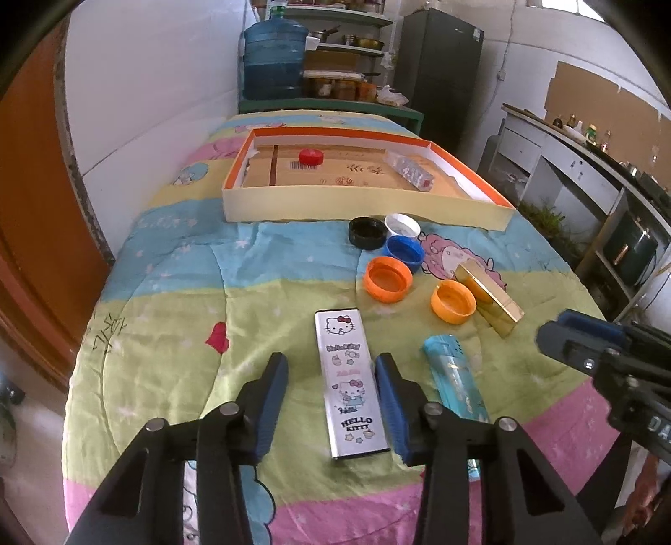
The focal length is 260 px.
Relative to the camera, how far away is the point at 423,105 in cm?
158.9

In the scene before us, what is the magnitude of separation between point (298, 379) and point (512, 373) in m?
0.13

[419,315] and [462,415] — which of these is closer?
[462,415]

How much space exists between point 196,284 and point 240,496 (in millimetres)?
136

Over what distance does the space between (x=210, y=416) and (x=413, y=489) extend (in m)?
0.09

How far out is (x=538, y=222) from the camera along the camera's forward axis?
0.99m

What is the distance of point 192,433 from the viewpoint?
66mm

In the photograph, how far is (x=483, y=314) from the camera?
0.16 m

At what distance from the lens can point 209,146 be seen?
35.9cm

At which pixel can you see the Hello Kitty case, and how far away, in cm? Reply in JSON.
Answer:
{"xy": [350, 382], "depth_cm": 11.8}

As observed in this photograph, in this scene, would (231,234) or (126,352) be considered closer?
(126,352)

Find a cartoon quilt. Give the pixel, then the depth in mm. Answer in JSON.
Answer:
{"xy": [176, 293], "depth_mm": 145}

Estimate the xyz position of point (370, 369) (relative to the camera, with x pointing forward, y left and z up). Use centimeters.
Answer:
(12.2, -1.9, -3.8)

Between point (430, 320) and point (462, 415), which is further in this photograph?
point (430, 320)

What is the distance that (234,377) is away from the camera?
116mm

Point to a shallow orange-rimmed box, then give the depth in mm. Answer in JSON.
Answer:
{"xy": [360, 209], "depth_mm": 207}

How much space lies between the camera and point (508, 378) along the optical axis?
4.99 inches

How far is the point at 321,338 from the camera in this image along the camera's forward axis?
0.13 metres

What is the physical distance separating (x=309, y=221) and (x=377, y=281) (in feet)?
0.27

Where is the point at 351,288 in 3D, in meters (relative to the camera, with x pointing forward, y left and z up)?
(0.165, -0.012, 0.003)

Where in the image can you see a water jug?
[275, 55]
